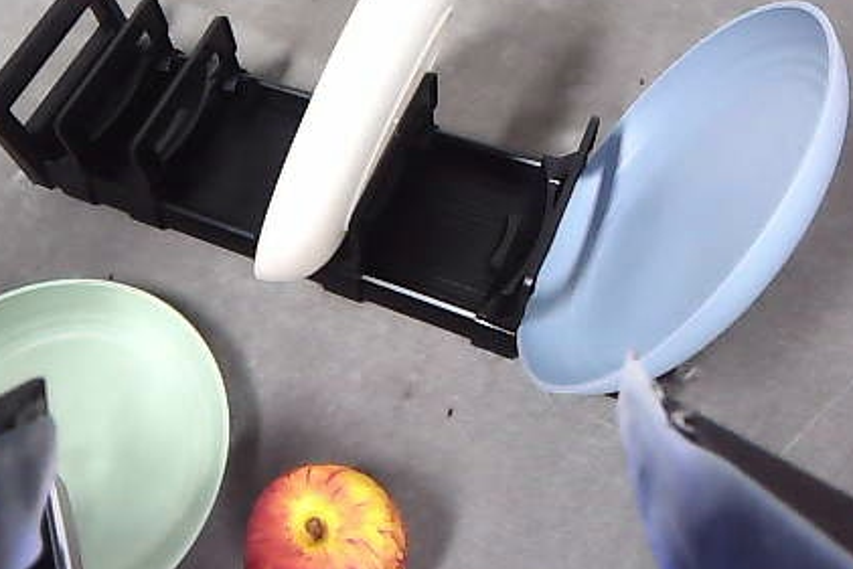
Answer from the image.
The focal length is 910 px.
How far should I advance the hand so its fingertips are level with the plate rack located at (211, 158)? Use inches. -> 17.0
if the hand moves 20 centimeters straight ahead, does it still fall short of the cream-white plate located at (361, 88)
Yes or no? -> yes
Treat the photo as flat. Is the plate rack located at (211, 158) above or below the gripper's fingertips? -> above
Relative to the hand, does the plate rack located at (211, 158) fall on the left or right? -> left
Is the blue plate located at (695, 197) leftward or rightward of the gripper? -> right
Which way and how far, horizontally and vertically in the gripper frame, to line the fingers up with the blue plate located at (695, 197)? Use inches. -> right 6.3, then down 2.6
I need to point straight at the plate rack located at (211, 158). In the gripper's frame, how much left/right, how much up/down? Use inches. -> left 3.2, then down 3.7
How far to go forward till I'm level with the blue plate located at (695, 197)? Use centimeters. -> 27.9
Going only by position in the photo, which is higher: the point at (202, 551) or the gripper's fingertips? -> the gripper's fingertips
